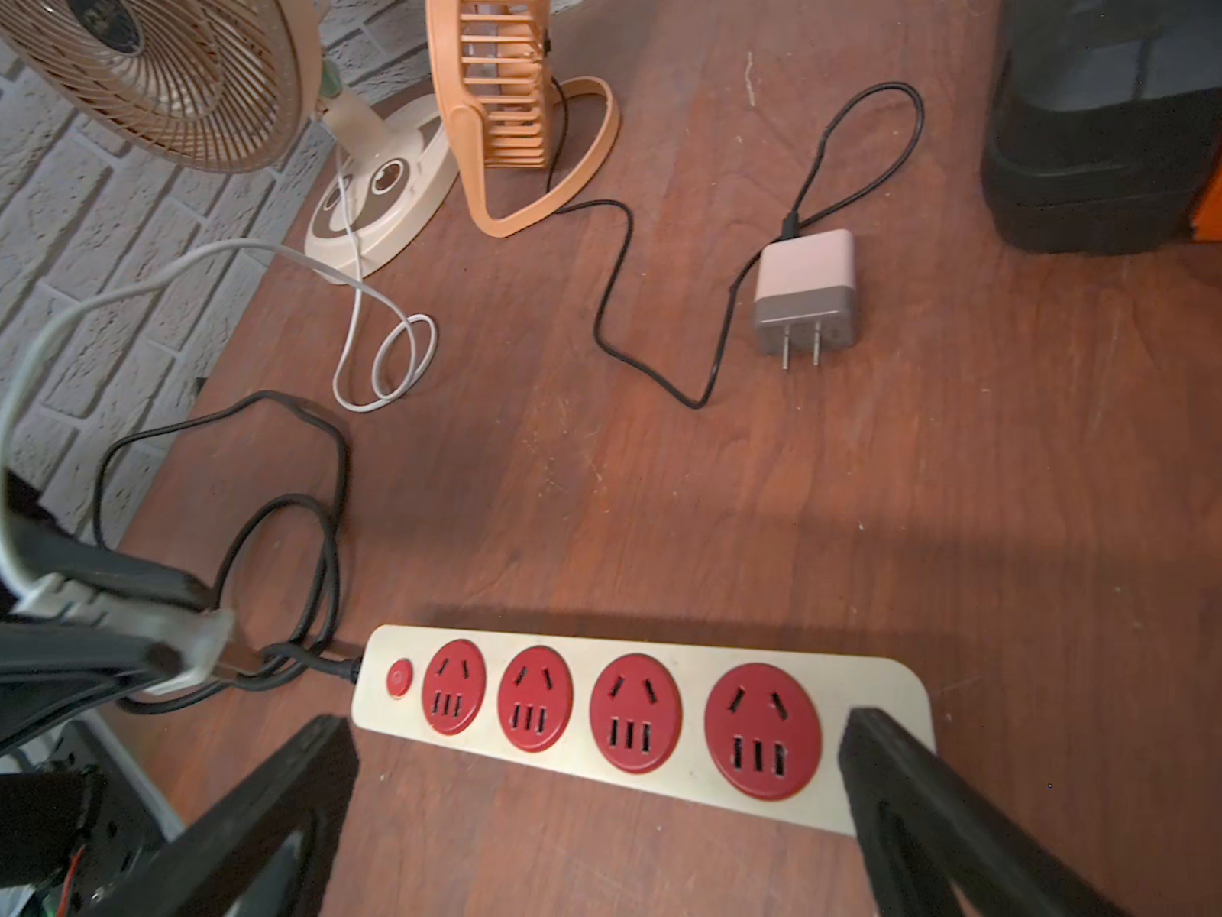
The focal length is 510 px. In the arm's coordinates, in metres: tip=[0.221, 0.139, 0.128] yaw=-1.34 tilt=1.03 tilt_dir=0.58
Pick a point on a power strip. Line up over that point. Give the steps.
Power strip: at (636, 713)
Spot straight below the gripper: (740, 742)
Offset right in the image: about -0.036 m
Offset up in the image: about 0.008 m
Image right, in the arm's axes = (cos(yaw), sin(yaw)) = (cos(-1.34), sin(-1.34)) = (0.229, -0.973)
Image up, in the arm's axes = (-sin(yaw), cos(yaw)) = (0.973, 0.229)
Move = offset right * image right + offset up * image up = -0.036 * (0.229, -0.973) + 0.008 * (0.973, 0.229) = (0.000, 0.037) m
Target = tip + move = (0.221, 0.139) + (0.000, 0.037) = (0.221, 0.176) m
Length of the move = sqrt(0.000^2 + 0.037^2) = 0.037 m
Lined up to begin with (within 0.02 m)? 0.037 >= 0.02, so no
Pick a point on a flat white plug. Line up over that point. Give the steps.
Flat white plug: at (129, 623)
Spot straight below the gripper: (740, 742)
Offset right in the image: about -0.143 m
Offset up in the image: about 0.027 m
Image right, in the arm's axes = (cos(yaw), sin(yaw)) = (cos(-1.34), sin(-1.34)) = (0.229, -0.973)
Image up, in the arm's axes = (-sin(yaw), cos(yaw)) = (0.973, 0.229)
Move = offset right * image right + offset up * image up = -0.143 * (0.229, -0.973) + 0.027 * (0.973, 0.229) = (-0.006, 0.145) m
Target = tip + move = (0.221, 0.139) + (-0.006, 0.145) = (0.215, 0.284) m
Length of the move = sqrt((-0.006)^2 + 0.145^2) = 0.145 m
Lined up to begin with (within 0.02 m)? 0.145 >= 0.02, so no
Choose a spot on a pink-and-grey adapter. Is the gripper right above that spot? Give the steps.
Pink-and-grey adapter: at (809, 290)
Spot straight below the gripper: (740, 742)
Offset right in the image: about 0.045 m
Offset up in the image: about 0.158 m
Image right, in the arm's axes = (cos(yaw), sin(yaw)) = (cos(-1.34), sin(-1.34)) = (0.229, -0.973)
Image up, in the arm's axes = (-sin(yaw), cos(yaw)) = (0.973, 0.229)
Move = offset right * image right + offset up * image up = 0.045 * (0.229, -0.973) + 0.158 * (0.973, 0.229) = (0.164, -0.008) m
Target = tip + move = (0.221, 0.139) + (0.164, -0.008) = (0.385, 0.131) m
Length of the move = sqrt(0.164^2 + (-0.008)^2) = 0.164 m
Lined up (within 0.02 m)? 0.164 >= 0.02, so no
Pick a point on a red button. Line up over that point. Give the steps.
Red button: at (400, 678)
Spot straight below the gripper: (740, 742)
Offset right in the image: about -0.158 m
Offset up in the image: about 0.023 m
Image right, in the arm's axes = (cos(yaw), sin(yaw)) = (cos(-1.34), sin(-1.34)) = (0.229, -0.973)
Image up, in the arm's axes = (-sin(yaw), cos(yaw)) = (0.973, 0.229)
Move = offset right * image right + offset up * image up = -0.158 * (0.229, -0.973) + 0.023 * (0.973, 0.229) = (-0.014, 0.159) m
Target = tip + move = (0.221, 0.139) + (-0.014, 0.159) = (0.207, 0.298) m
Length of the move = sqrt((-0.014)^2 + 0.159^2) = 0.160 m
Lined up to begin with (within 0.02 m)? 0.160 >= 0.02, so no
